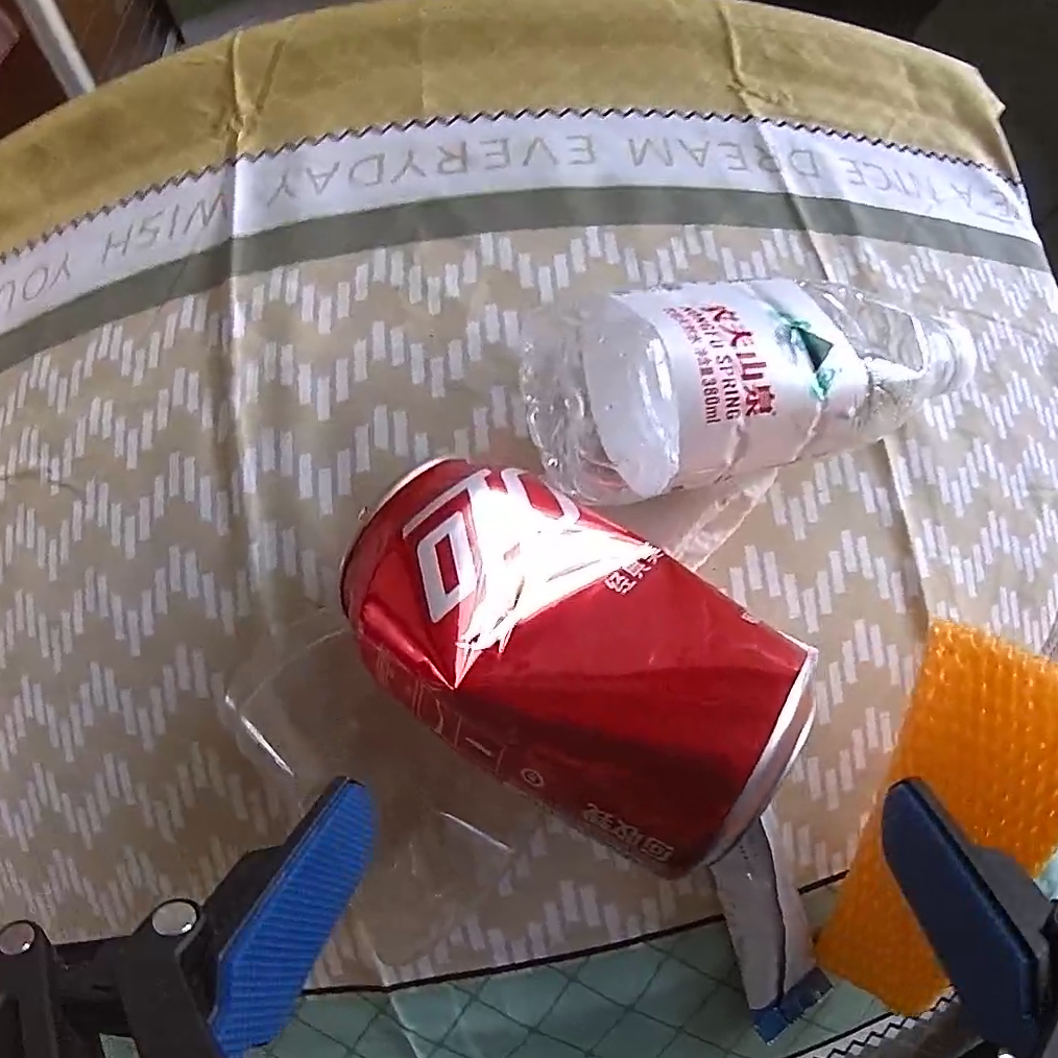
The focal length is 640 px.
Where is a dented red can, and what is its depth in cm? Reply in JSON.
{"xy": [569, 658], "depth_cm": 13.2}
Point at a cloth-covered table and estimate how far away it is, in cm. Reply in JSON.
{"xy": [110, 450], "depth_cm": 18.1}
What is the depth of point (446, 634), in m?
0.128
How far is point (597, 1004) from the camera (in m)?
0.207
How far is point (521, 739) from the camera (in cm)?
12.6
